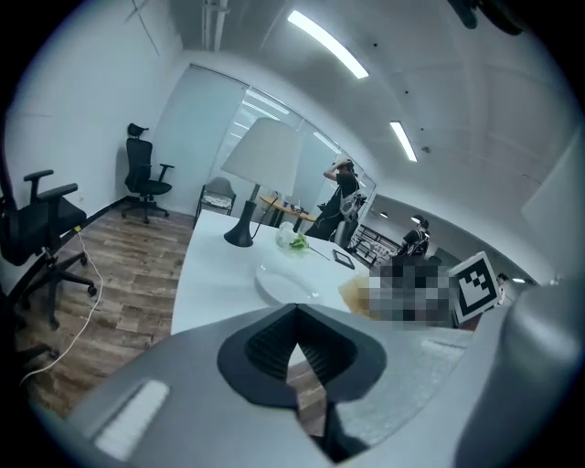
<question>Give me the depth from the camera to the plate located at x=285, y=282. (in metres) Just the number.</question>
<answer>0.32</answer>
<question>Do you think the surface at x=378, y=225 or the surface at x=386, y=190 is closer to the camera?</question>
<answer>surface at x=386, y=190</answer>
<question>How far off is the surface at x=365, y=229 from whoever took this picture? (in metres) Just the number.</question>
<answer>3.47</answer>
